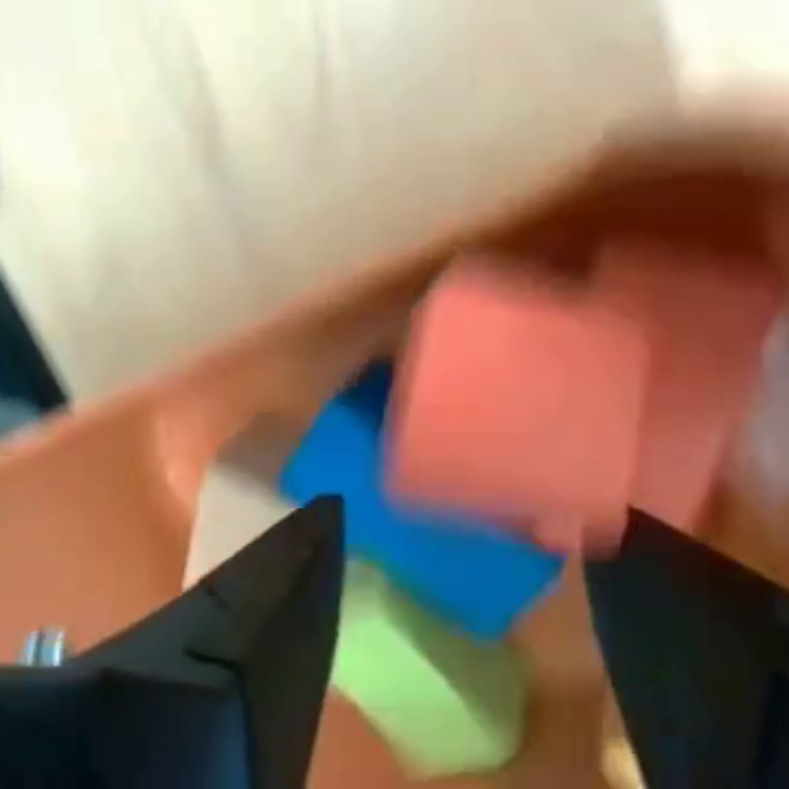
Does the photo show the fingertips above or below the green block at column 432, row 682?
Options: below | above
above
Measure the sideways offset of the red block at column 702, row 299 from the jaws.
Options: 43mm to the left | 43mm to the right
43mm to the right
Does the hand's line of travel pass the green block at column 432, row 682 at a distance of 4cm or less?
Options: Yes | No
No
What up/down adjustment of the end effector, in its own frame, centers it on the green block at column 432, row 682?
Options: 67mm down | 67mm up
67mm down
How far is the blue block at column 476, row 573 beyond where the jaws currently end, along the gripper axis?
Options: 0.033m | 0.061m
0.033m
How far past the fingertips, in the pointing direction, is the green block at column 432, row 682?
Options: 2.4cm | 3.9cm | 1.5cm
3.9cm
